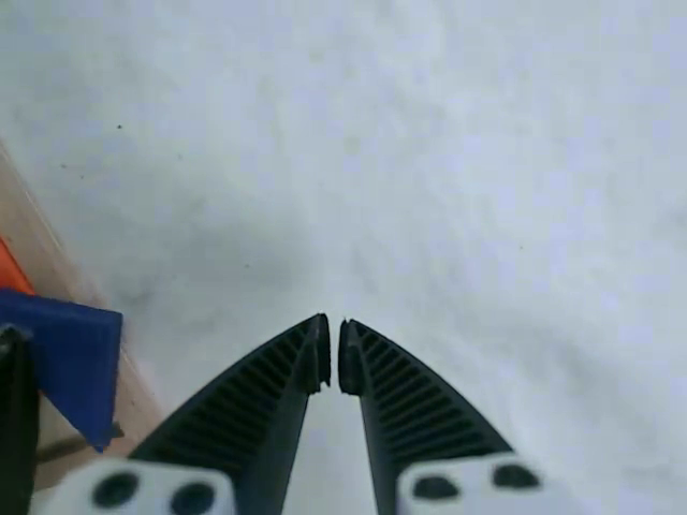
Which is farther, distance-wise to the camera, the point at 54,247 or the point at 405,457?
the point at 54,247

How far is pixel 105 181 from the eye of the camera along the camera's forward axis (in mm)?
157

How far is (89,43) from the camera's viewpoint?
0.144 meters

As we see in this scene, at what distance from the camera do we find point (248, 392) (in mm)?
100

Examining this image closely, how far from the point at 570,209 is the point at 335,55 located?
0.285 feet

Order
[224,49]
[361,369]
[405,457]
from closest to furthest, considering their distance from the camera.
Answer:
[405,457] < [361,369] < [224,49]

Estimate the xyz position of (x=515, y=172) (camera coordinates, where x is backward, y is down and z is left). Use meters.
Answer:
(-0.151, -0.024, -0.055)

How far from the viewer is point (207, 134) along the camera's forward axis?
151mm

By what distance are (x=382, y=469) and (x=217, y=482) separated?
0.093 feet

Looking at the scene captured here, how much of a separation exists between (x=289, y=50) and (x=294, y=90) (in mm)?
11

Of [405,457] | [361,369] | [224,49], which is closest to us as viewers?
[405,457]

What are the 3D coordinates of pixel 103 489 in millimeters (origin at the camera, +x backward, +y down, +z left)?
(-76, 37, 36)

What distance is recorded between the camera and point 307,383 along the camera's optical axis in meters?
0.118

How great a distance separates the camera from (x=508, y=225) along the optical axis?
0.512ft

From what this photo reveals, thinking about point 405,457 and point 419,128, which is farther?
point 419,128

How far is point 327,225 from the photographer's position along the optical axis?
0.520 feet

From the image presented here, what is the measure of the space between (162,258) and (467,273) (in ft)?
0.334

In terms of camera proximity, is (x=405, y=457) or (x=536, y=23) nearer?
(x=405, y=457)

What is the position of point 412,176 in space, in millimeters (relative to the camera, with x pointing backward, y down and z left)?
(-153, -23, -24)

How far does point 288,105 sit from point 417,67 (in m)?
0.040

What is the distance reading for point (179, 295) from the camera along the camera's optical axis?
0.167 meters

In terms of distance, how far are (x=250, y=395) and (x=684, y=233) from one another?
14.1 centimetres

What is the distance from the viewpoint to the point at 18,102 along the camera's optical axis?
0.490 ft
